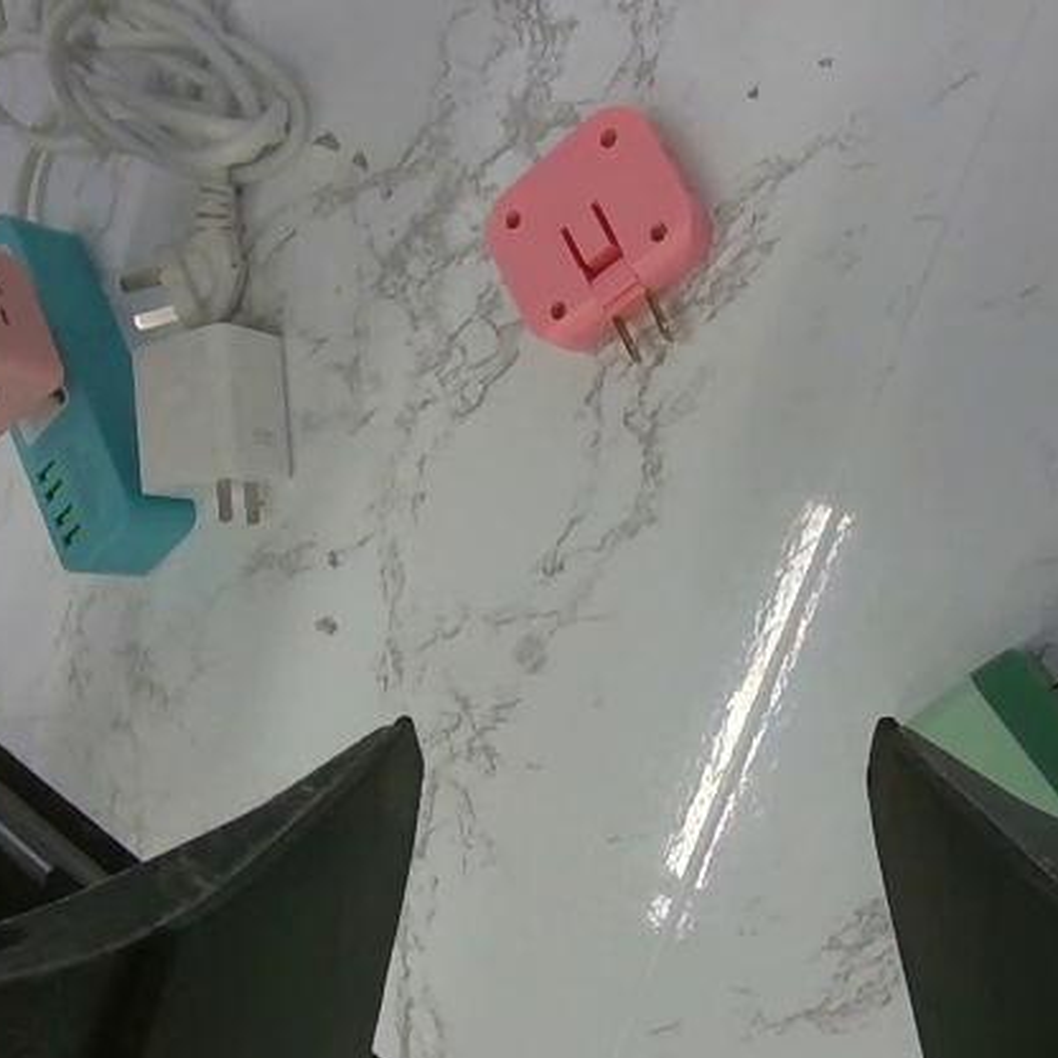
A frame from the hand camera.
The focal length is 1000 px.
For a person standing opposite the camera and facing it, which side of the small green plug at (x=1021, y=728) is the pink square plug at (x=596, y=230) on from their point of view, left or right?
right

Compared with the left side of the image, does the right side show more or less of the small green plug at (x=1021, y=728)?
more

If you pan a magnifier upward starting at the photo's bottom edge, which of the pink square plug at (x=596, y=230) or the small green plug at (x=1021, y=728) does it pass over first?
the small green plug

